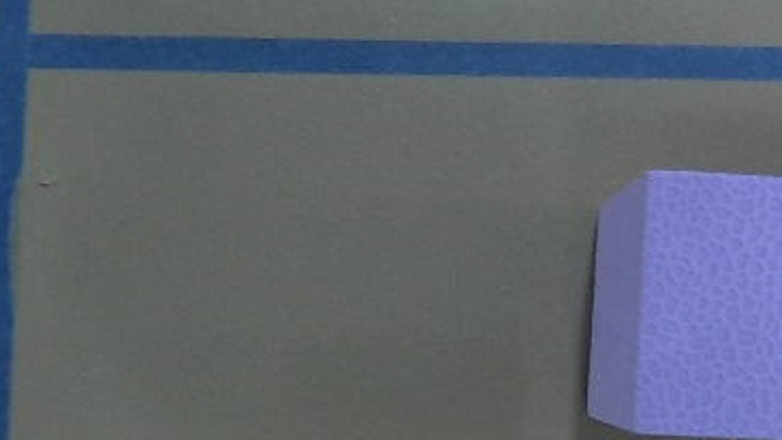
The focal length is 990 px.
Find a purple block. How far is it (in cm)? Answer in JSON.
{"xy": [746, 291], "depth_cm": 22.4}
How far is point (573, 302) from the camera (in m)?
0.284
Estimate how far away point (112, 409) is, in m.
0.279
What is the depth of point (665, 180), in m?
0.226
